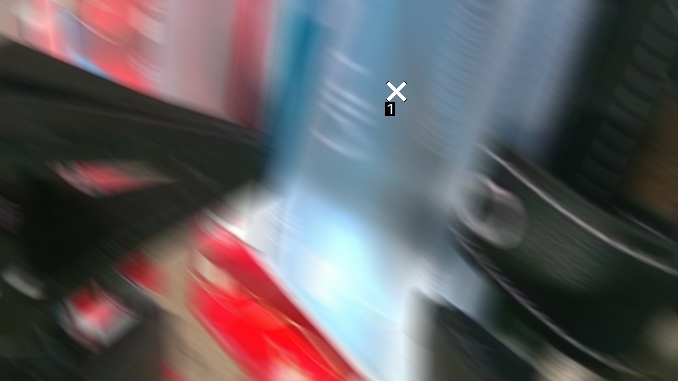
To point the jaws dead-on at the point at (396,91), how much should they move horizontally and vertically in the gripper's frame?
Correction is 1.9 centimetres right and 3.9 centimetres up.

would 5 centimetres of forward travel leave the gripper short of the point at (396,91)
no

